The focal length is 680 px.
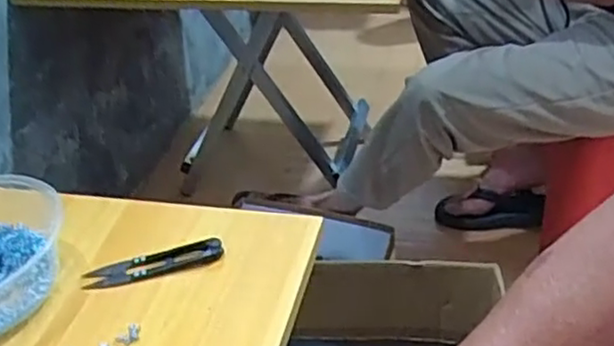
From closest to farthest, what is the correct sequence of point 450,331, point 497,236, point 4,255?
1. point 4,255
2. point 450,331
3. point 497,236

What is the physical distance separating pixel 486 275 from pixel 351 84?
34.67 inches

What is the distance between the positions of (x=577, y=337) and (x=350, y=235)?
2.721 ft

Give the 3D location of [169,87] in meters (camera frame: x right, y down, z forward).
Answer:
(-0.294, -0.182, 1.456)

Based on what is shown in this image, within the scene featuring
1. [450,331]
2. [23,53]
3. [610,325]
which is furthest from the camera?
[23,53]

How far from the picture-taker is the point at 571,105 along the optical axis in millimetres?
905

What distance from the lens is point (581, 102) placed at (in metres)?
0.906

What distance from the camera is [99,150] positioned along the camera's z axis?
1230mm

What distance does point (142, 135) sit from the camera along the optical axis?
4.458 ft

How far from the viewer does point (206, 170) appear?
4.392 feet

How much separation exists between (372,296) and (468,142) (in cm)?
26.5

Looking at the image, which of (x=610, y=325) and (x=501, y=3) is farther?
(x=501, y=3)

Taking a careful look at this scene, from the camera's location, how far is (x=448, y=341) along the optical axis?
0.889 metres

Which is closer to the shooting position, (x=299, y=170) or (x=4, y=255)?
(x=4, y=255)

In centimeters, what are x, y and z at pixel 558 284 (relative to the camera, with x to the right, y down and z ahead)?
(12.1, 5.3, 32.6)

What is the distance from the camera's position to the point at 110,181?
125.2cm

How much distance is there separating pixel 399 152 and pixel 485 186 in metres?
0.341

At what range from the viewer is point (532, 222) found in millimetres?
1238

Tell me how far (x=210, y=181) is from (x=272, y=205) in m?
0.194

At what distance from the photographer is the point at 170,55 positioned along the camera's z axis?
1.435 m

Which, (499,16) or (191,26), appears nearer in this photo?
(499,16)

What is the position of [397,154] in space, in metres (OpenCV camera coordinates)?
(0.129, -0.026, 0.960)

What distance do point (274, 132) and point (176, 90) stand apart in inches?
10.15
